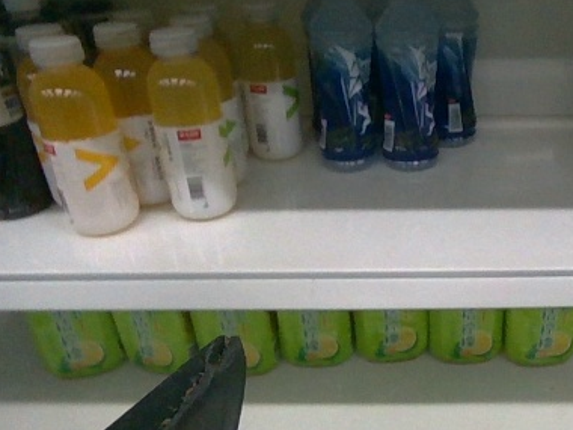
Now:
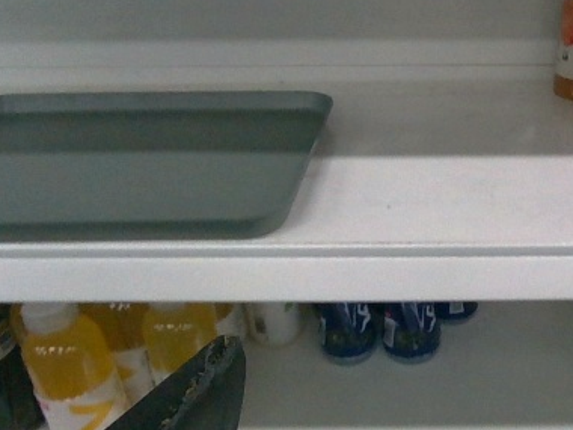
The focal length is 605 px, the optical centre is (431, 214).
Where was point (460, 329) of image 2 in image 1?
[459, 152]
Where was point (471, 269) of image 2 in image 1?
out of view
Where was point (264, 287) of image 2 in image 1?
out of view
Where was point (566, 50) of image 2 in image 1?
out of view
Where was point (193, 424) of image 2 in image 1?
on the gripper
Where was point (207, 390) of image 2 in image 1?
on the gripper
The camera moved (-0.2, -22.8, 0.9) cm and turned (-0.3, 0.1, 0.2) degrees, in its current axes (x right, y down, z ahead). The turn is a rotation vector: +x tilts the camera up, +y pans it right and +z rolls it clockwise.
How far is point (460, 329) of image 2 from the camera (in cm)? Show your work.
In image 1: (459, 152)
Lens distortion: small
Without the rotation = (459, 152) rotated by (0.3, -0.1, -0.2) degrees = (458, 149)
Shift in y = 149 − 329 = -180 px
Pixels from centre = 149 − 214 = -65 px
Depth = (focal length × move down − pixels from centre × move ahead) ÷ shift = (605 × (-22.8) − (-65) × 0.9) ÷ (-180) = (-13794 − (-58.5)) ÷ (-180) = -13735.5 ÷ (-180) = 76.3 cm
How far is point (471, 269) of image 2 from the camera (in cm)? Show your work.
In image 1: out of view, so can't triangulate
Depth ≈ 37.8 cm
